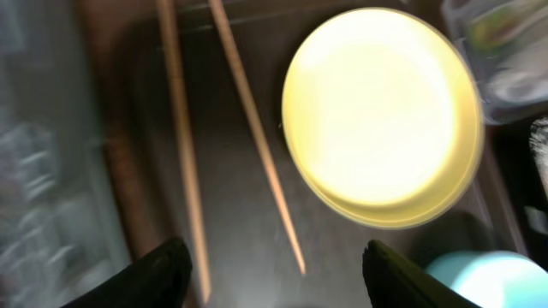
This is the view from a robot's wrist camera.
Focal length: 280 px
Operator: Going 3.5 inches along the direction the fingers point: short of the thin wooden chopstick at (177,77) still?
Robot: yes
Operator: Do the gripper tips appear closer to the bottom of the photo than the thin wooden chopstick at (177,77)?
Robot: yes
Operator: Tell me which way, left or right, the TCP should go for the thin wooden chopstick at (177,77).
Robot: left
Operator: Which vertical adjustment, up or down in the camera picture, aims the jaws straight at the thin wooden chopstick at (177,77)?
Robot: up
